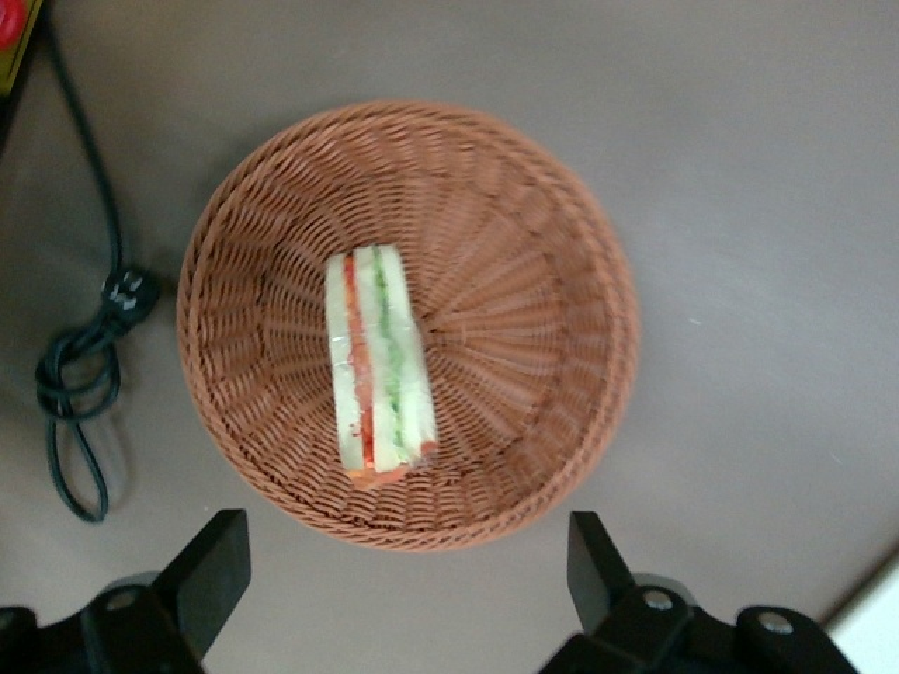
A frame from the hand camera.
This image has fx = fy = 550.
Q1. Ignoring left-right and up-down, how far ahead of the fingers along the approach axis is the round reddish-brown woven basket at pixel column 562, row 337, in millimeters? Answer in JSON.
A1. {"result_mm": 219}

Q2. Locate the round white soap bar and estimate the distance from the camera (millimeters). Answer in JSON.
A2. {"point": null, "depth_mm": null}

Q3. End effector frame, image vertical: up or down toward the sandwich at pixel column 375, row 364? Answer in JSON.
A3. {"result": "up"}

